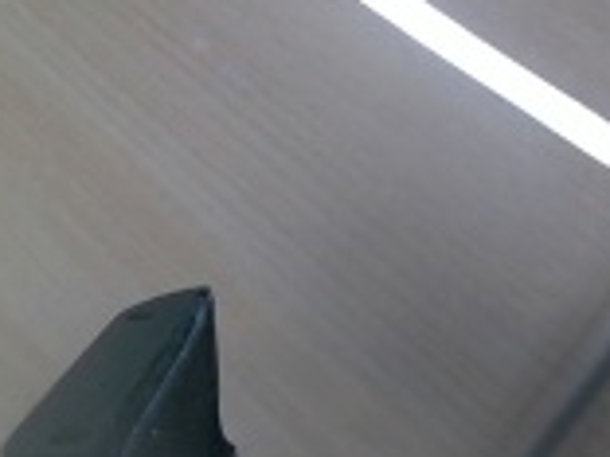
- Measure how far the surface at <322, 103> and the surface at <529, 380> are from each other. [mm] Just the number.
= 52
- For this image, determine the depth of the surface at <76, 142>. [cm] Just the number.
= 14.8
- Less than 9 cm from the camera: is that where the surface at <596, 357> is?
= nope
